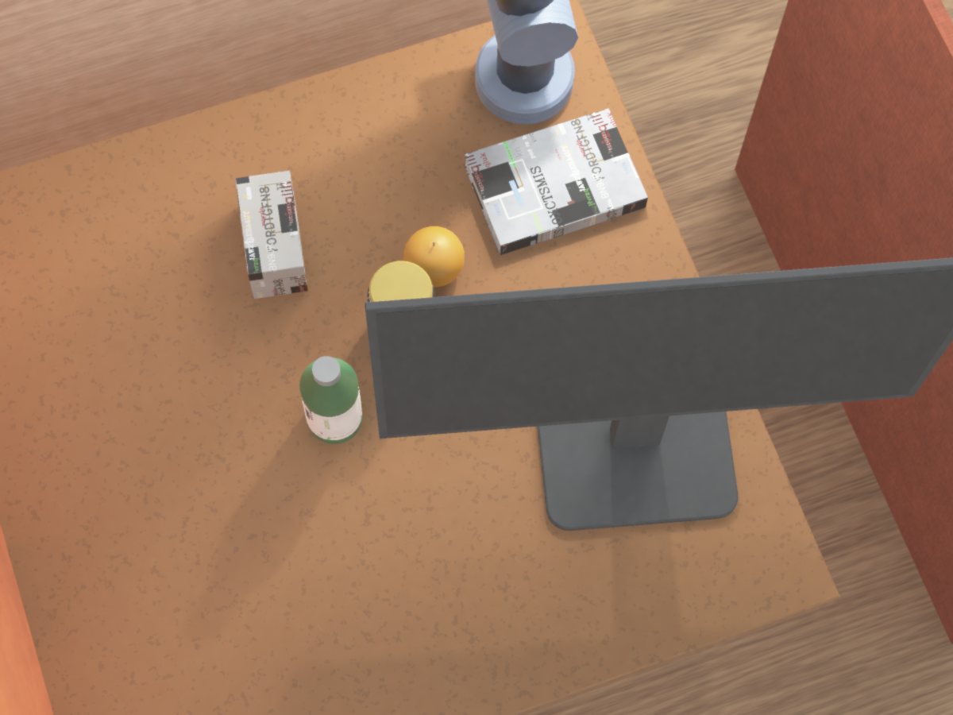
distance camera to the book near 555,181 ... 2.22 metres
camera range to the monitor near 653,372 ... 1.86 metres
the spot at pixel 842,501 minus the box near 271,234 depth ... 0.73 metres
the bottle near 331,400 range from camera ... 2.01 metres
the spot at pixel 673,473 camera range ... 2.11 metres
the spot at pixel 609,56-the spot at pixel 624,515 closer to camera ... the spot at pixel 624,515
